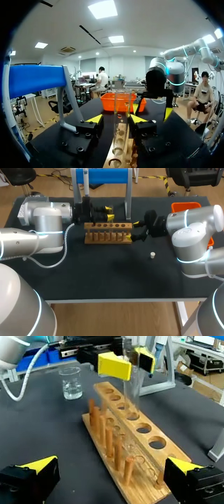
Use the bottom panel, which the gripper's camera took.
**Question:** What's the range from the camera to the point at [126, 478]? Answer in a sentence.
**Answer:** From the look of it, the point at [126, 478] is 19.1 cm from the camera.

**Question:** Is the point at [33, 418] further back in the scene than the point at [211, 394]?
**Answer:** no

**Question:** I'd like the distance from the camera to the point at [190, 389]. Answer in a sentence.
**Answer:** The distance from the camera to the point at [190, 389] comes out to 46.8 cm.

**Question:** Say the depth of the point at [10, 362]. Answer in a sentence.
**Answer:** The point at [10, 362] lies at roughly 26.1 cm from the camera.

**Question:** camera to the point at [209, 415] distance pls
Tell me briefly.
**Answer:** The point at [209, 415] sits 34.5 cm from the camera.

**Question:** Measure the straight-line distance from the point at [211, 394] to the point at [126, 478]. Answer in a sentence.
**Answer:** A straight line from the point at [211, 394] to the point at [126, 478] would be 251.7 cm long.

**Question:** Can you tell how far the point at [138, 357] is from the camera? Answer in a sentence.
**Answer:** Relative to the camera, the point at [138, 357] sits at a depth of 16.4 cm.

